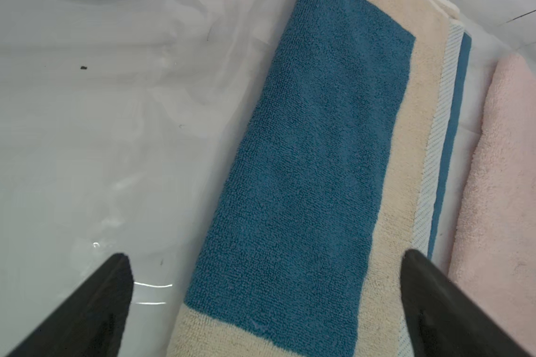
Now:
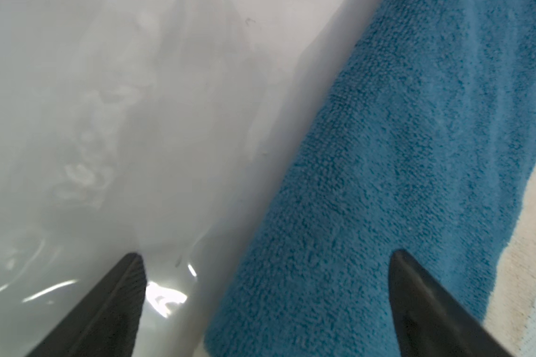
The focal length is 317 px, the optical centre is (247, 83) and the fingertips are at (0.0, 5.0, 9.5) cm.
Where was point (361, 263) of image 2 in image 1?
[263, 243]
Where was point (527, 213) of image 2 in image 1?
[389, 199]
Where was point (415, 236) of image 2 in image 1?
[301, 224]
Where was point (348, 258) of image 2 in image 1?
[254, 242]
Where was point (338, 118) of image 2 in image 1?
[237, 168]
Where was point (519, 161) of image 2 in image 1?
[370, 167]
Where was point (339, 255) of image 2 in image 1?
[249, 241]
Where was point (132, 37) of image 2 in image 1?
[125, 151]
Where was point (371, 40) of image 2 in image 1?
[251, 122]
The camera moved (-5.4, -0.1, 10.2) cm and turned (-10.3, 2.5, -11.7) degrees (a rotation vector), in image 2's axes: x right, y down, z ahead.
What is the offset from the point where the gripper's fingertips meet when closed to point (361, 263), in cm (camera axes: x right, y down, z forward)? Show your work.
Same point in image 1: (263, 243)
Lens distortion: small
Without the rotation = (263, 243) rotated by (10.3, -2.5, 11.7) degrees = (224, 176)
Disparity in x = 224 - 361 = -137 px
Pixels from centre = 224 - 247 = -23 px
Depth = (focal length * move right - pixels from centre * move ahead) / disparity = (317 * (-5.4) - (-23) * 10.2) / (-137) = (-1711.8 - (-234.6)) / (-137) = -1477.2 / (-137) = 10.8 cm
Right of the camera: about 3.9 cm
Down from the camera: about 5.8 cm
Offset = (right, down, depth) - fingertips = (3.9, 5.8, 10.8) - (0.0, 5.0, 9.5) = (3.9, 0.8, 1.3) cm
Between the fingers? maybe
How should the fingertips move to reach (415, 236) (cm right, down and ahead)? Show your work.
Same point in image 1: (301, 224)
Lens distortion: small
Without the rotation = (301, 224) rotated by (10.3, -2.5, 11.7) degrees = (262, 166)
Disparity in x = 262 - 415 = -153 px
Pixels from centre = 262 - 247 = 15 px
Depth = (focal length * move right - pixels from centre * move ahead) / disparity = (317 * (-5.4) - 15 * 10.2) / (-153) = (-1711.8 - 153) / (-153) = -1864.8 / (-153) = 12.2 cm
Right of the camera: about 6.4 cm
Down from the camera: about 5.5 cm
Offset = (right, down, depth) - fingertips = (6.4, 5.5, 12.2) - (0.0, 5.0, 9.5) = (6.4, 0.5, 2.7) cm
Between the fingers? no
